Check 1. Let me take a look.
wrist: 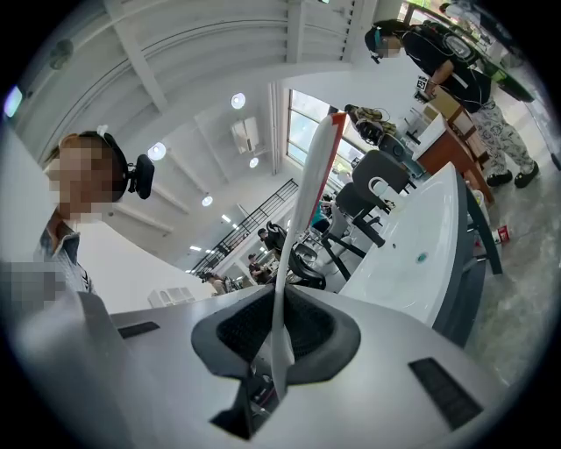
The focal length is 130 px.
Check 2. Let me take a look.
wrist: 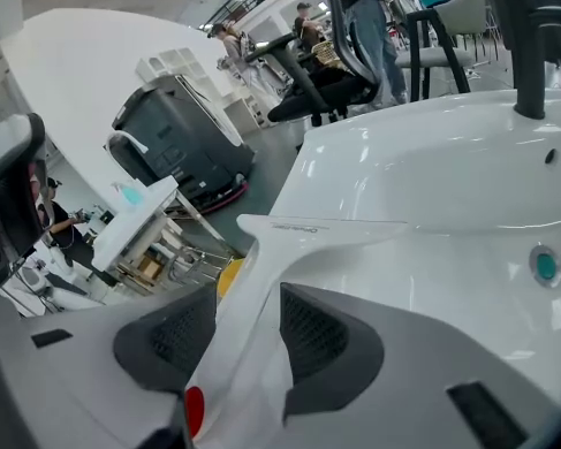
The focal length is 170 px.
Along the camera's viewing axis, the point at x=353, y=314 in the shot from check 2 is 0.08 metres out.
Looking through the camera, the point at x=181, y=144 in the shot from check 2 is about 0.94 metres away.
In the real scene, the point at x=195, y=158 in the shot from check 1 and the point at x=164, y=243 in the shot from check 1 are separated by 3.92 metres, point to point.
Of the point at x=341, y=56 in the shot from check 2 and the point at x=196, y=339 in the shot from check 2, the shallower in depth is the point at x=196, y=339 in the shot from check 2.
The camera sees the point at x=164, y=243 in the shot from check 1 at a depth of 4.71 metres.
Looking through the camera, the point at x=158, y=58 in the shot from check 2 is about 1.36 metres away.
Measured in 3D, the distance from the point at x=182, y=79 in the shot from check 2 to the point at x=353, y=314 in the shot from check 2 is 1.51 metres.
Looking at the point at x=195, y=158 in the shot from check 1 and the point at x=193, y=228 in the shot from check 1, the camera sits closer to the point at x=195, y=158 in the shot from check 1.
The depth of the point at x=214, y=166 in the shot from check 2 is 1.10 metres.
